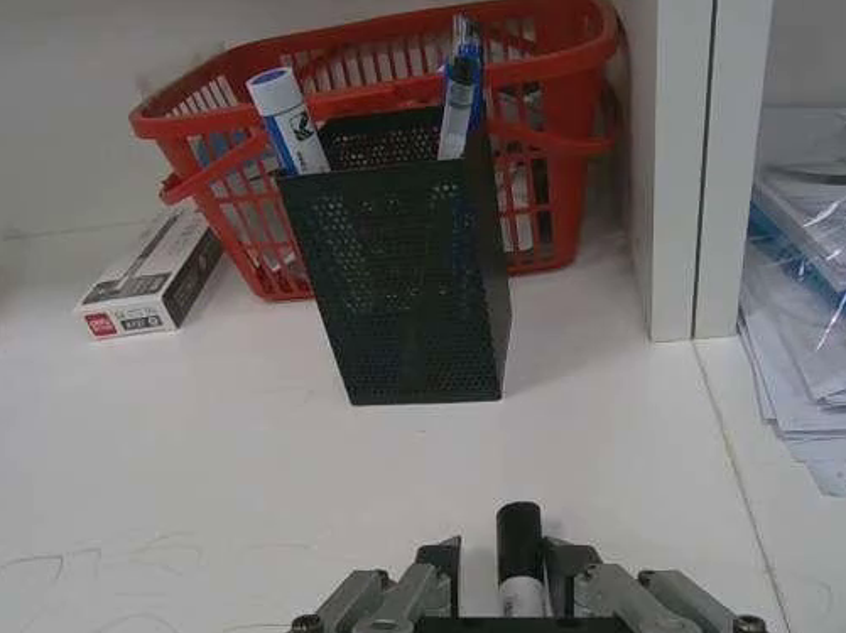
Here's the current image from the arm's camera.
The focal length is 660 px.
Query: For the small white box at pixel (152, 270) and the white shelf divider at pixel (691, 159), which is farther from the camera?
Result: small white box
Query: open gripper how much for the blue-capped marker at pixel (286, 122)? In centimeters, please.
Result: 1.5
